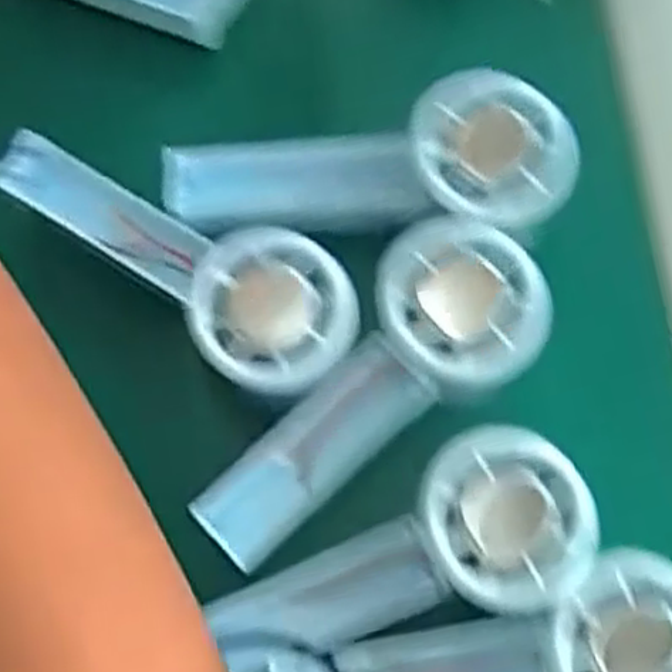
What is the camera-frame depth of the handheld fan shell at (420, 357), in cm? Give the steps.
Edge pixels: (216, 545), (519, 244)
True size across the line of sight: about 15.8 cm
Size in the image = sqrt((519 - 216)^2 + (545 - 244)^2) = 427 px
Focal length: about 1010 px
Distance from the camera = focal length * true size / size in the image = 1010 * 15.8 / 427 = 37.4 cm
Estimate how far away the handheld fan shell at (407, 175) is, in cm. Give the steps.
Edge pixels: (163, 149), (580, 151)
True size across the line of sight: about 16.1 cm
Size in the image = sqrt((580 - 163)^2 + (151 - 149)^2) = 417 px
Distance from the camera = focal length * true size / size in the image = 1010 * 16.1 / 417 = 39.0 cm
